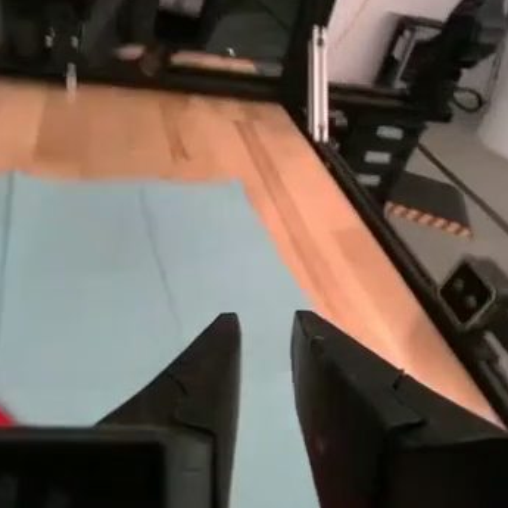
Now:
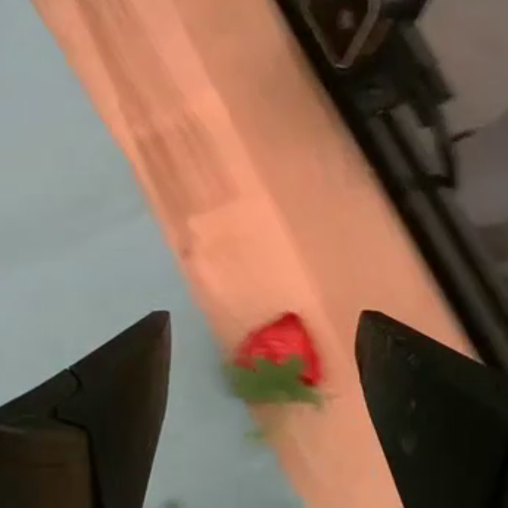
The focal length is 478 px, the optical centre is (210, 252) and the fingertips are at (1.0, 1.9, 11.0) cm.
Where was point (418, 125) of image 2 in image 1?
out of view
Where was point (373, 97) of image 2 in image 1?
[482, 351]
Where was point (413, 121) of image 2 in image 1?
out of view
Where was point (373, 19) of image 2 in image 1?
[490, 302]
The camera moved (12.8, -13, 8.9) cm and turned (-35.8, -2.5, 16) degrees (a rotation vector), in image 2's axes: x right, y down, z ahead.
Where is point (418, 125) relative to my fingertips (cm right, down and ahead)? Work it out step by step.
In image 1: out of view, so can't triangulate
Depth by eye ≈ 21.5 cm
Right of the camera = (x - centre x) · depth / focal length = (418 - 210) · 21.5 / 478 = 9.4 cm
Down from the camera = (y - centre y) · depth / focal length = (125 - 252) · 21.5 / 478 = -5.7 cm
From the fingertips = (right, down, depth) - fingertips = (9.4, -5.7, 21.5) - (1.0, 1.9, 11.0) = (8.4, -7.6, 10.5) cm
If I closed now, would that point be between the fingertips? no
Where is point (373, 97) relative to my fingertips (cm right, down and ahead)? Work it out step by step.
In image 1: (482, 351)
Lens distortion: small
Corrected for the turn = (482, 351) rotated by (35.8, 2.5, -16) degrees = (521, -61)
Disparity in y = -61 - 97 = -158 px
Pixels from centre = -61 - 252 = -313 px
Depth = (focal length · move down - pixels from centre · move ahead) / disparity = (478 · (-13) - (-313) · 8.9) / (-158) = (-6214 - (-2785.7)) / (-158) = -3428.3 / (-158) = 21.7 cm
Right of the camera = (x - centre x) · depth / focal length = (373 - 210) · 21.7 / 478 = 7.4 cm
Down from the camera = (y - centre y) · depth / focal length = (97 - 252) · 21.7 / 478 = -7.0 cm
From the fingertips = (right, down, depth) - fingertips = (7.4, -7.0, 21.7) - (1.0, 1.9, 11.0) = (6.4, -8.9, 10.7) cm
If I closed now, would that point be between the fingertips? no
